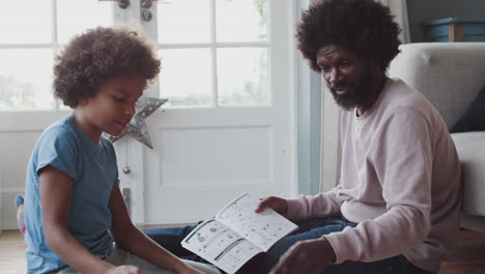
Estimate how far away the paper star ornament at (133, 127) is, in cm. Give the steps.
Edge pixels: (167, 98), (151, 149)
True size ≈ 26.2 cm
Apparent size = √((167 − 151)² + (149 − 98)²) = 53 px
Focal length ≈ 580 px
Depth = focal length × true size / apparent size = 580 × 26.2 / 53 = 286.7 cm
